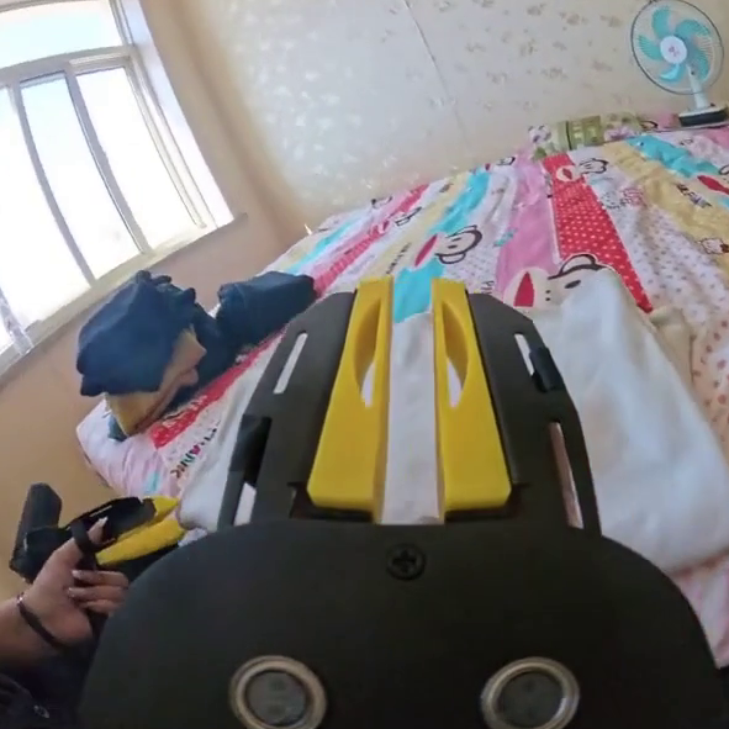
Depth comparison of the surface at (471, 49) and the surface at (671, 121): the farther is the surface at (471, 49).
The vector from the surface at (358, 264) to the surface at (693, 312) has a length of 0.816 metres.
The range from the camera to the surface at (693, 312) is 0.261 metres.
For the surface at (292, 70) versus the surface at (358, 264), closer to the camera is the surface at (358, 264).
The real-world distance between the surface at (671, 121) and the surface at (622, 127) is approximately 0.277 metres.
The surface at (622, 127) appears at a camera distance of 0.877 metres.
Measured in 3D, the distance from the surface at (475, 6) to the surface at (471, 49) is 0.224 metres.
Relative to the camera, the surface at (475, 6) sits at a depth of 0.939 metres.
